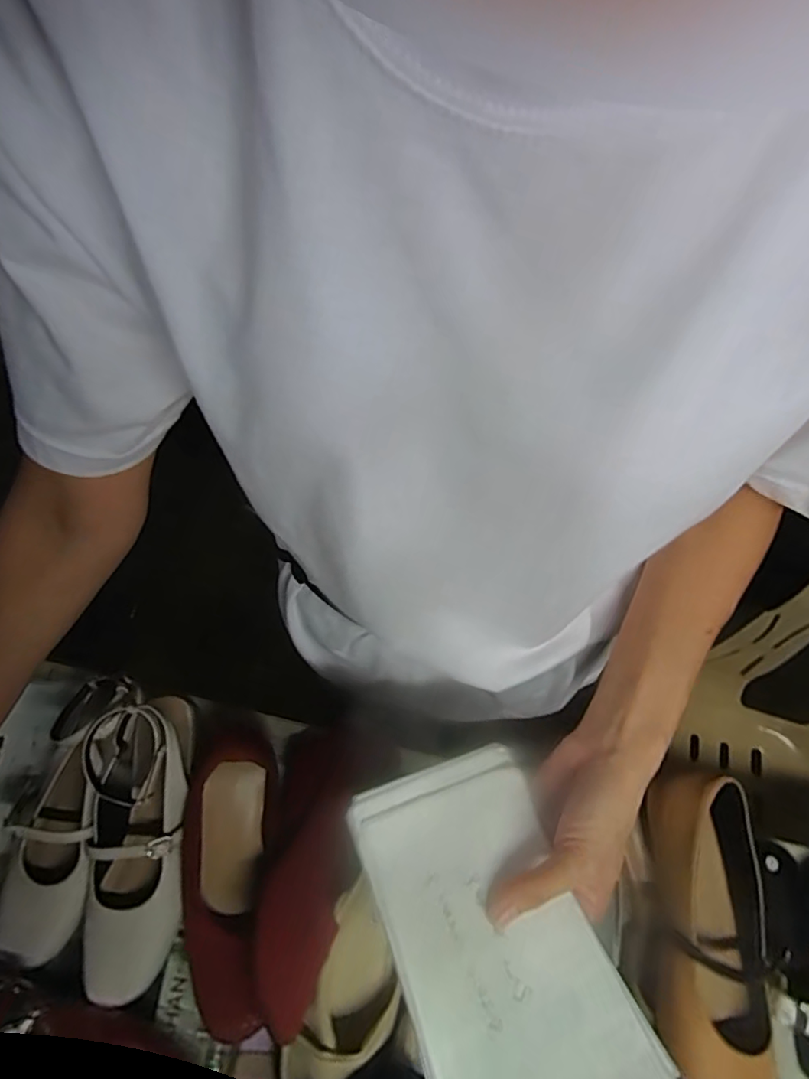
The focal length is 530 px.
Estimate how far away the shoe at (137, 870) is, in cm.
46.2
